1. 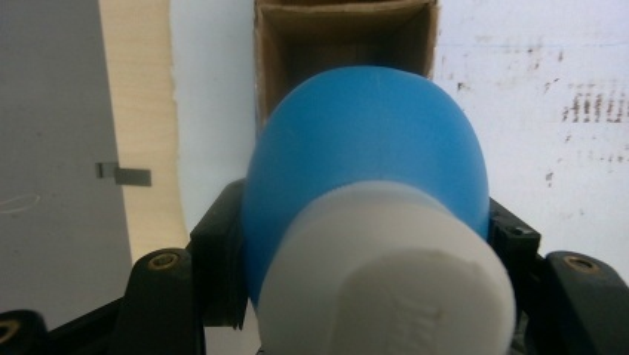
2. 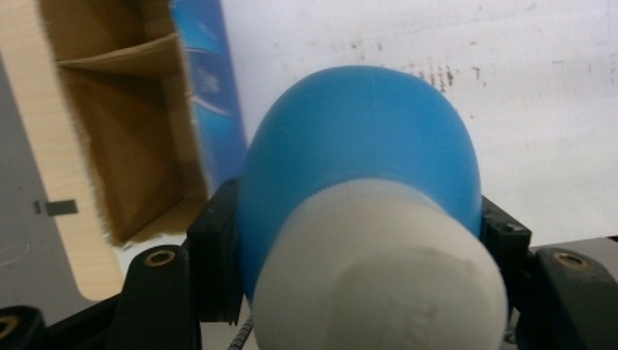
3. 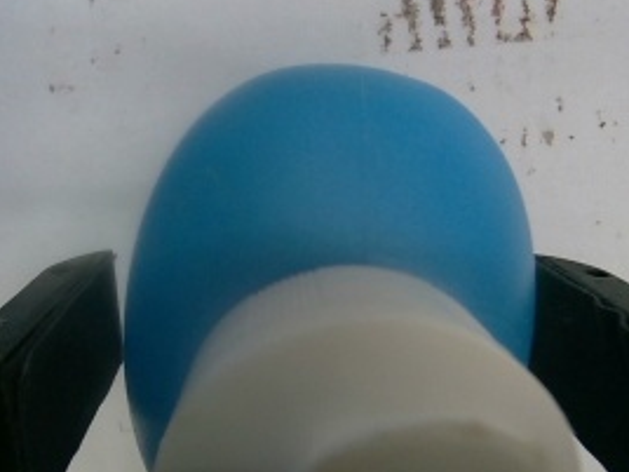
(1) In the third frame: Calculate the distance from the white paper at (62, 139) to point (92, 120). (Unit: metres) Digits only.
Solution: 0.016
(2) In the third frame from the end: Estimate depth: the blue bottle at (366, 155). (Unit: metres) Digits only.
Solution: 0.075
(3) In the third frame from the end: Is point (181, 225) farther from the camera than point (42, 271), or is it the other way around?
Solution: point (42, 271)
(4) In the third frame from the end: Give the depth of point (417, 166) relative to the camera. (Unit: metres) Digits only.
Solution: 0.076
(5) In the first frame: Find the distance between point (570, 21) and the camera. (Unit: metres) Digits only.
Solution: 0.318
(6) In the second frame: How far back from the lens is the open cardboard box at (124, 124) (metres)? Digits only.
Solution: 0.308
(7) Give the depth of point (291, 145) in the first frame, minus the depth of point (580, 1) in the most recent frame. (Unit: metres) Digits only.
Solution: -0.131
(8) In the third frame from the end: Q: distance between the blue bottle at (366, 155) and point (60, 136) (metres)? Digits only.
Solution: 1.279
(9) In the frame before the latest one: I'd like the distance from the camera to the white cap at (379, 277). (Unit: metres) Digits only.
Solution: 0.050
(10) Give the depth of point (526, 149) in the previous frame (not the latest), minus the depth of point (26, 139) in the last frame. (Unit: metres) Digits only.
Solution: 0.197
